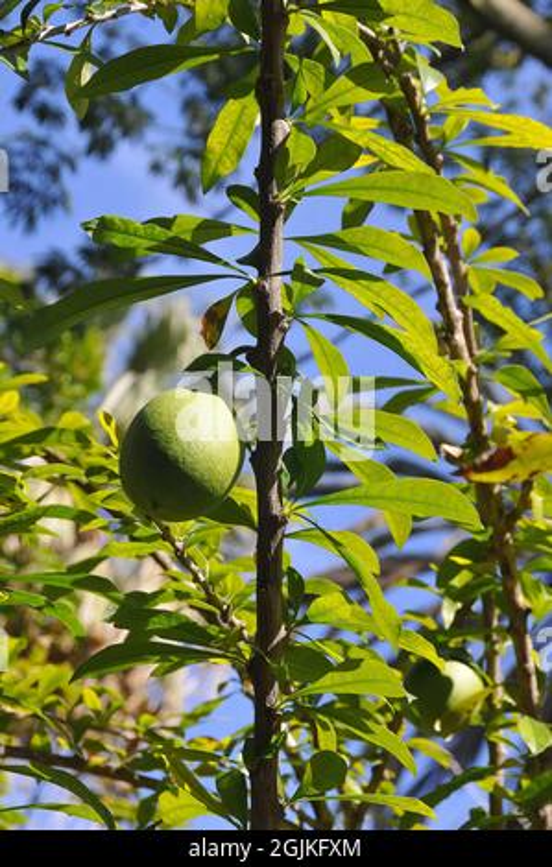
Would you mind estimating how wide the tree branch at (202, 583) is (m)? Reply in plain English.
The tree branch at (202, 583) is roughly 0.01 m across.
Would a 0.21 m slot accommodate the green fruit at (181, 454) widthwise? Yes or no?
yes
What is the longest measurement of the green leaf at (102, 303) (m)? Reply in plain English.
Measured along its longest side, the green leaf at (102, 303) is about 0.16 m.
